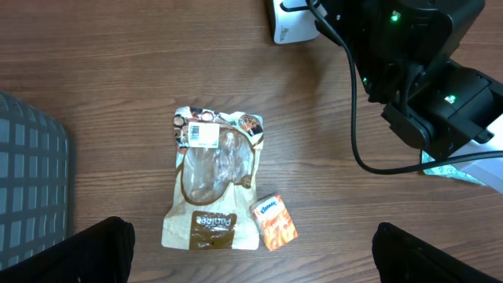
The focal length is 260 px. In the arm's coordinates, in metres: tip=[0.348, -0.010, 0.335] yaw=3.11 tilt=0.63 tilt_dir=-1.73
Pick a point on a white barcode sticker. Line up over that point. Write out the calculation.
White barcode sticker: pixel (203, 130)
Spot straight below the gripper: (233, 195)
Gap right in the picture: about -0.051 m
Gap up in the picture: about 0.102 m
Picture right, in the arm's axes = (cos(yaw), sin(yaw)) = (cos(3.11), sin(3.11)) = (-1.000, 0.032)
Picture up, in the arm's axes = (-sin(yaw), cos(yaw)) = (-0.032, -1.000)
Move = gap right * picture right + gap up * picture up = -0.051 * (-1.000, 0.032) + 0.102 * (-0.032, -1.000) = (0.048, -0.104) m
New position = tip + move = (0.348, -0.010) + (0.048, -0.104) = (0.396, -0.114) m
Distance to move = sqrt(0.048^2 + (-0.104)^2) = 0.115 m
Lined up to begin with (within 0.02 m)? 0.115 >= 0.02, so no
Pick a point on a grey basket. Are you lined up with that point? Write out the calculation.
Grey basket: pixel (37, 156)
Spot straight below the gripper: (233, 195)
Gap right in the picture: about -0.245 m
Gap up in the picture: about 0.047 m
Picture right, in the arm's axes = (cos(yaw), sin(yaw)) = (cos(3.11), sin(3.11)) = (-1.000, 0.032)
Picture up, in the arm's axes = (-sin(yaw), cos(yaw)) = (-0.032, -1.000)
Move = gap right * picture right + gap up * picture up = -0.245 * (-1.000, 0.032) + 0.047 * (-0.032, -1.000) = (0.243, -0.055) m
New position = tip + move = (0.348, -0.010) + (0.243, -0.055) = (0.591, -0.065) m
Distance to move = sqrt(0.243^2 + (-0.055)^2) = 0.249 m
Lined up (within 0.02 m)? 0.249 >= 0.02, so no
